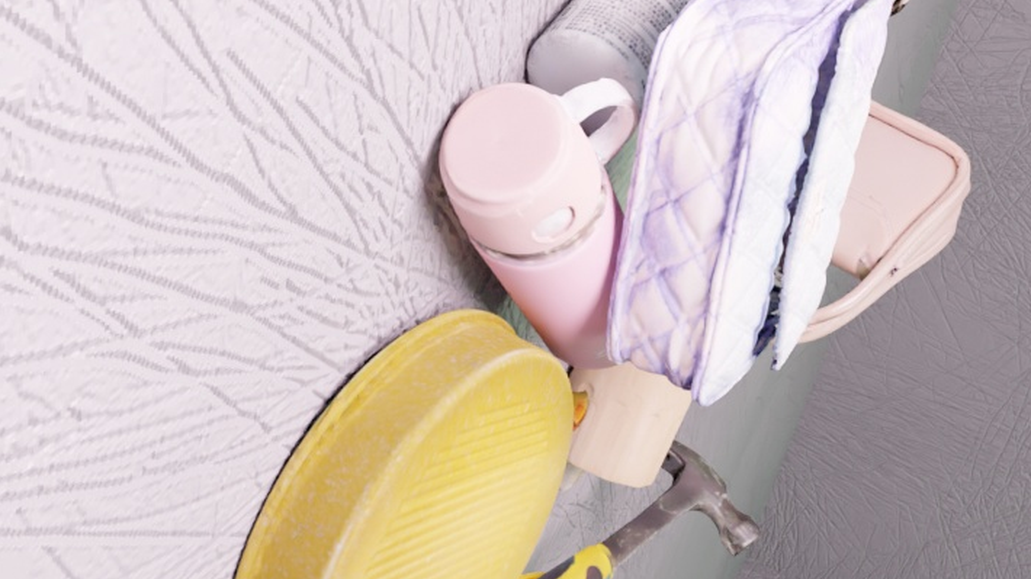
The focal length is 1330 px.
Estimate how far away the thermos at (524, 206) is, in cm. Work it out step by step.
Edge pixels: (601, 78), (574, 368)
True size across the line of sight ≈ 13.3 cm
Size in the image = √((601 - 574)² + (368 - 78)²) = 291 px
Distance = focal length × true size / size in the image = 1330 × 13.3 / 291 = 60.8 cm
